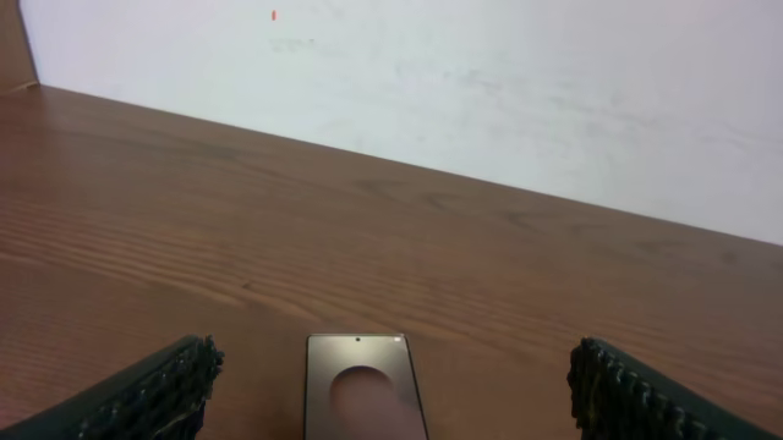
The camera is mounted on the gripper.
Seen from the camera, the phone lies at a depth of 26.1 cm.
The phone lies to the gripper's left.
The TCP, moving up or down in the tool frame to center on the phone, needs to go 15.1 cm down.
